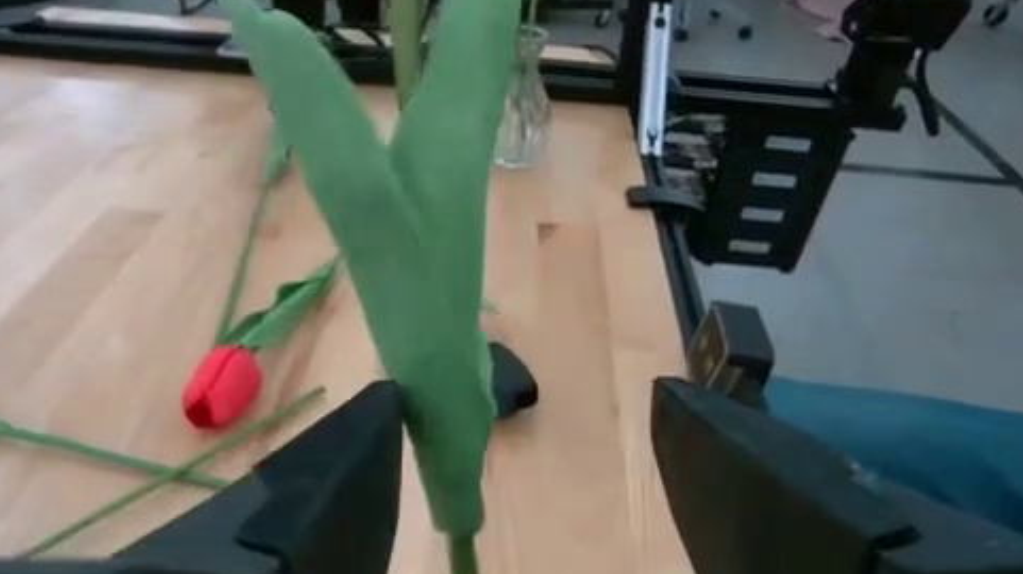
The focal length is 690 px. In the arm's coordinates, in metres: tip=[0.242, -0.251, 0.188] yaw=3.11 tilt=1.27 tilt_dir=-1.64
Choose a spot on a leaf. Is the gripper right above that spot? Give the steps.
Leaf: at (451, 464)
Going straight down, the gripper lands: below the picture
Error right in the picture ≈ -0.010 m
Error up in the picture ≈ 0.000 m
Picture right, in the arm's axes = (cos(yaw), sin(yaw)) = (cos(3.11), sin(3.11)) = (-1.000, 0.032)
Picture up, in the arm's axes = (-sin(yaw), cos(yaw)) = (-0.032, -1.000)
Move = error right × picture right + error up × picture up = -0.010 × (-1.000, 0.032) + 0.000 × (-0.032, -1.000) = (0.010, 0.000) m
Goal = tip + move = (0.242, -0.251) + (0.010, 0.000) = (0.252, -0.251) m
Distance to move = √(0.010² + 0.000²) = 0.010 m
Lined up (within 0.02 m)? 0.010 < 0.02, so yes
